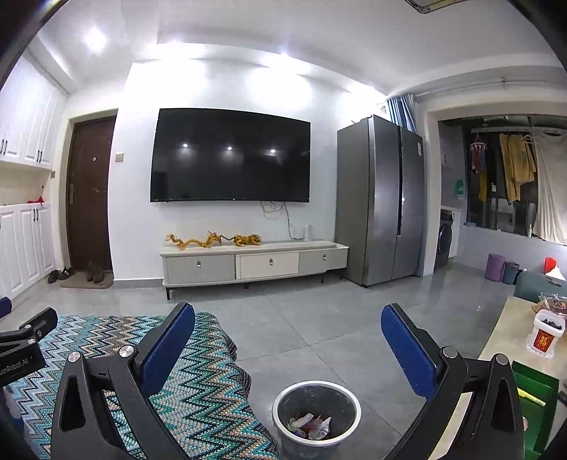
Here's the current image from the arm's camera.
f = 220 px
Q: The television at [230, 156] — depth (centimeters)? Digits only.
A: 185
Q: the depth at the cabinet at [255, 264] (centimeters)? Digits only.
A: 190
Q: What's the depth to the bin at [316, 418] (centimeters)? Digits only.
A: 56
